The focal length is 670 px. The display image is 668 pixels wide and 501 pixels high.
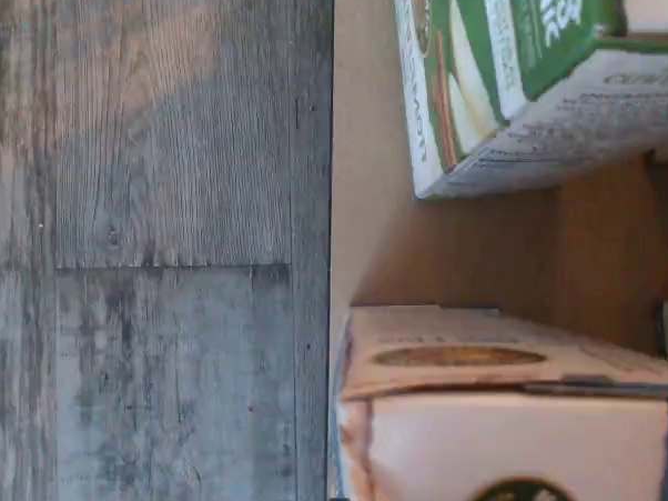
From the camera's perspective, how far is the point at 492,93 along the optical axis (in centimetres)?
14.9

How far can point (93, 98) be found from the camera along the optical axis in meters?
0.386

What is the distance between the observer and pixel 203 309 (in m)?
0.378

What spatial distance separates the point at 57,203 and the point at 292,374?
6.46 inches

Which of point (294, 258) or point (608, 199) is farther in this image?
point (294, 258)

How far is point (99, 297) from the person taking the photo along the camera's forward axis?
0.380m

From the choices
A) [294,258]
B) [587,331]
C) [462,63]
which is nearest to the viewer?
[462,63]

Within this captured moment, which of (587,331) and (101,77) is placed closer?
(587,331)

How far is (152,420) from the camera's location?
1.233 ft

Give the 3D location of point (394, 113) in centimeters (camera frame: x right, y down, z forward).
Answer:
(2.7, -6.1, 29.9)

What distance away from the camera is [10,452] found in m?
0.378

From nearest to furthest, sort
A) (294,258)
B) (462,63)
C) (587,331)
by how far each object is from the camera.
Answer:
(462,63) < (587,331) < (294,258)

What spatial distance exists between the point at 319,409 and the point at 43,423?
0.506 feet

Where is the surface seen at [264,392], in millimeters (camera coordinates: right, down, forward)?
(-39, 80, 375)

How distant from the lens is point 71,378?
37.8 centimetres

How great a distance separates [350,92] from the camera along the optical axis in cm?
30.1

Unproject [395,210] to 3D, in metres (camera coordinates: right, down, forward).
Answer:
(0.027, -0.018, 0.298)

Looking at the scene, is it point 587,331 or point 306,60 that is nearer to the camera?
point 587,331

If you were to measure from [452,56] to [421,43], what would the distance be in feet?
0.150

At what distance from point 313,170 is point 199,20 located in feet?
0.351

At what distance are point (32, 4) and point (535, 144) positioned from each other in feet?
1.102

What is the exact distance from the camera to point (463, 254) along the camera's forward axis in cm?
29.5

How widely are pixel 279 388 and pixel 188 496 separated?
0.078 m
